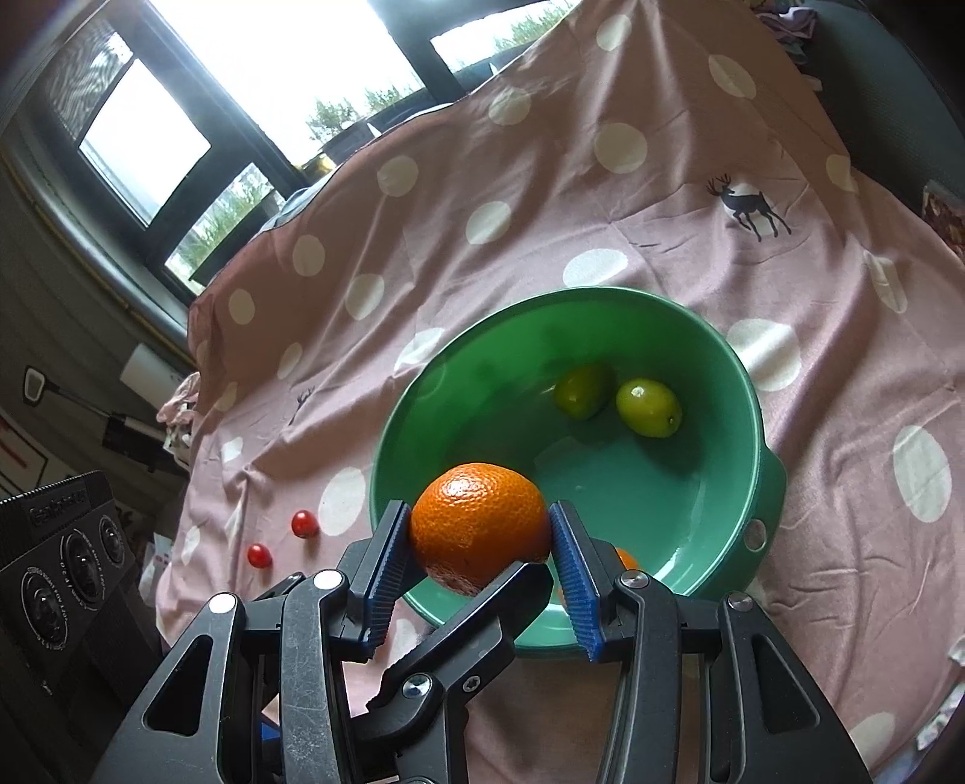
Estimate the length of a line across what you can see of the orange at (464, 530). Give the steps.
True size ~ 4.2 cm
Endpoints: (415, 555), (540, 494)
Size in the image = sqrt((540 - 415)**2 + (555 - 494)**2) = 139 px
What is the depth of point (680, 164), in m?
0.305
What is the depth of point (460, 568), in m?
0.100
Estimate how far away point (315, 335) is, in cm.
55.0
